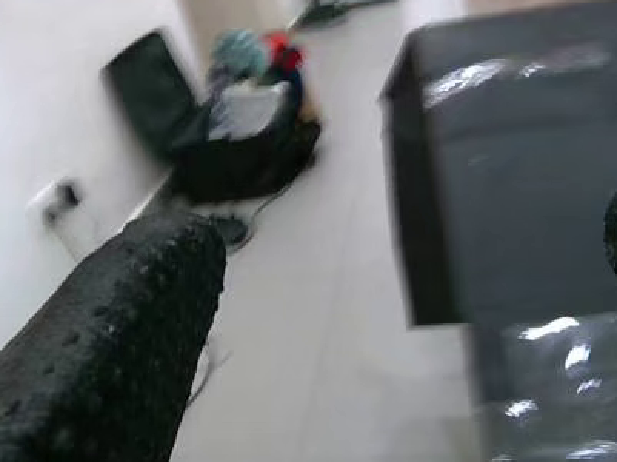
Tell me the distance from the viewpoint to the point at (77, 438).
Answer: around 6.4 cm
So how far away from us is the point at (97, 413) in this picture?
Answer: around 6.6 cm
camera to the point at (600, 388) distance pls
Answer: around 26.1 cm
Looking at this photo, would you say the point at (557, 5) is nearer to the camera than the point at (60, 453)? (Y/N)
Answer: N
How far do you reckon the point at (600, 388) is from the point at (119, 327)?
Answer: around 24.6 cm
